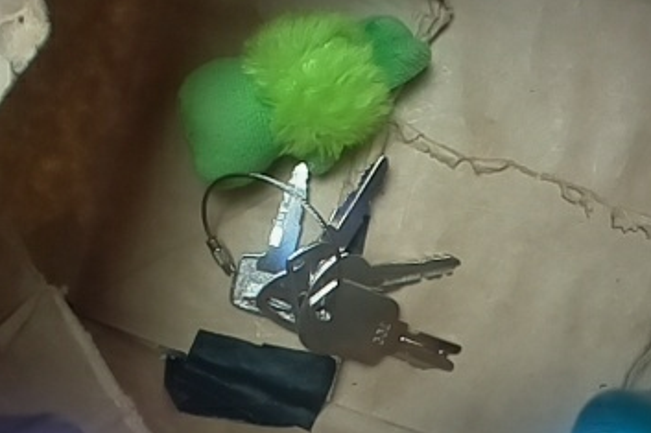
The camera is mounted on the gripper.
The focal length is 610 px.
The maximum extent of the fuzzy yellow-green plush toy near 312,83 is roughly 66 mm.
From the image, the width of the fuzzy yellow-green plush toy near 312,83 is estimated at 45 mm.
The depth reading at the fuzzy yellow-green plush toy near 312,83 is 169 mm.
